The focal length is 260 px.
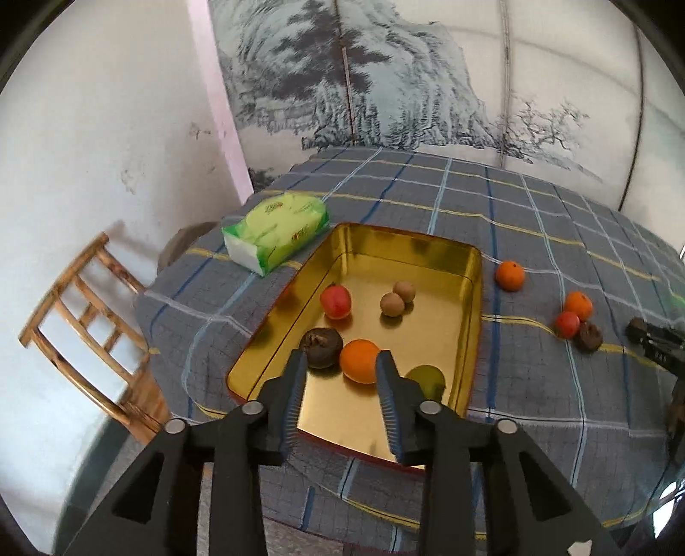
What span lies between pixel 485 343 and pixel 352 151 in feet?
2.20

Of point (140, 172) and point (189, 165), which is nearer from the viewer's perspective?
point (140, 172)

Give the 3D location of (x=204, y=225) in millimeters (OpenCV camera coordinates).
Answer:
(-557, -267, 949)

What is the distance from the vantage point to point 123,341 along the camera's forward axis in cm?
60.1

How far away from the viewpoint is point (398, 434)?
0.230 feet

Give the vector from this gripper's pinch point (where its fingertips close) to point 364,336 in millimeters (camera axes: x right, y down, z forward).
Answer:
(23, 11, 129)

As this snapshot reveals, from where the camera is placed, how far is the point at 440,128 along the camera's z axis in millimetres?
662

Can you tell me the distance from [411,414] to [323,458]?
0.479 feet

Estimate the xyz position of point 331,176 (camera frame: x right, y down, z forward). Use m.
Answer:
(-0.022, -0.260, 0.564)

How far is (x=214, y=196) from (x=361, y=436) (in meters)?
1.10

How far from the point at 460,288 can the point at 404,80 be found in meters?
0.69

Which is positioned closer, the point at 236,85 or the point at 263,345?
the point at 263,345

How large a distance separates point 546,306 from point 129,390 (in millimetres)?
962

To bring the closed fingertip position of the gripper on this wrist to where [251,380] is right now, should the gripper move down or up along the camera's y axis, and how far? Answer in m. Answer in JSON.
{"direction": "down", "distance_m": 0.046}

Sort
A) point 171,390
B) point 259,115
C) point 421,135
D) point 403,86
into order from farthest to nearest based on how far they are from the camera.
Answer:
1. point 259,115
2. point 421,135
3. point 403,86
4. point 171,390

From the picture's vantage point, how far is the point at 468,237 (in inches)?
13.99

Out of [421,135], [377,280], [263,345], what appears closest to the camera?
[263,345]

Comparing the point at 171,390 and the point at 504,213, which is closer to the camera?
the point at 171,390

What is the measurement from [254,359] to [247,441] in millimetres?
161

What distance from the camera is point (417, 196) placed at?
1.502 feet

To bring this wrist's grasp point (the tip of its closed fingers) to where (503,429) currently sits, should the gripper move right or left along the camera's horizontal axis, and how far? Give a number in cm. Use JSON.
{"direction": "right", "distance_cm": 4.9}

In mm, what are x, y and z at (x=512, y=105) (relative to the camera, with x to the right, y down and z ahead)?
(509, -548, 508)

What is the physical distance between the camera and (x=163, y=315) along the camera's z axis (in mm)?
304

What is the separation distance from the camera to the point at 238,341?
10.03 inches

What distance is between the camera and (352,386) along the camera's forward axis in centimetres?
22.4

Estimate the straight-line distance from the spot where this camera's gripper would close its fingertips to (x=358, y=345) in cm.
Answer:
8.5

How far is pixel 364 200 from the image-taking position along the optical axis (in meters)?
0.46
